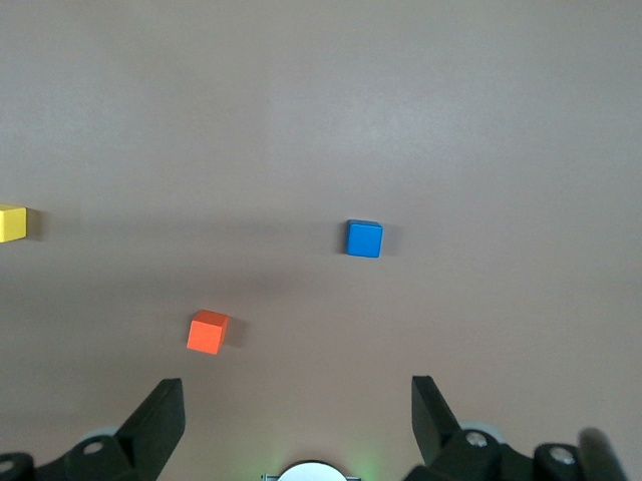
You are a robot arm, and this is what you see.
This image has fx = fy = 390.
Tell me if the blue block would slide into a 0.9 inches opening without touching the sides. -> no
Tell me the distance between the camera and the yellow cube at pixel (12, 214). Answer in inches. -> 23.5
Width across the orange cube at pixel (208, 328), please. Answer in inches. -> 2.1
